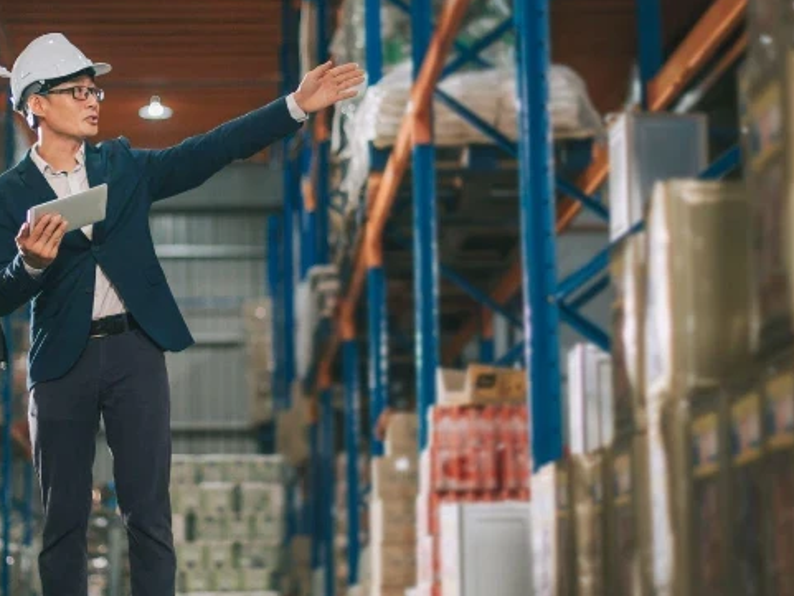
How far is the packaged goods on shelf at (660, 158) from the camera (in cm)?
458.2
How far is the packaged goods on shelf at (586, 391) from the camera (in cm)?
509.8
